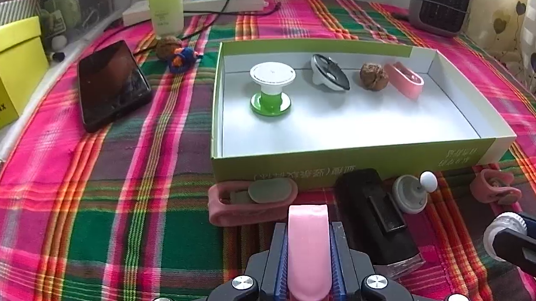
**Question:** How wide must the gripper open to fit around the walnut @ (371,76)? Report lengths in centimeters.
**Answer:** 2.7

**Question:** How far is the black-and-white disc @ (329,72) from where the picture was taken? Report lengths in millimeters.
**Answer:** 227

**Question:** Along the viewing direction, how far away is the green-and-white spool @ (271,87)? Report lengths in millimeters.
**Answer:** 190

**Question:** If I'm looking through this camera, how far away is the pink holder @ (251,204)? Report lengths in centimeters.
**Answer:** 13.4

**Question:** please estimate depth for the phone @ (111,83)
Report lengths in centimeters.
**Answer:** 20.8

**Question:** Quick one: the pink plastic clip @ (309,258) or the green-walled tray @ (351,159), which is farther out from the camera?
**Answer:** green-walled tray

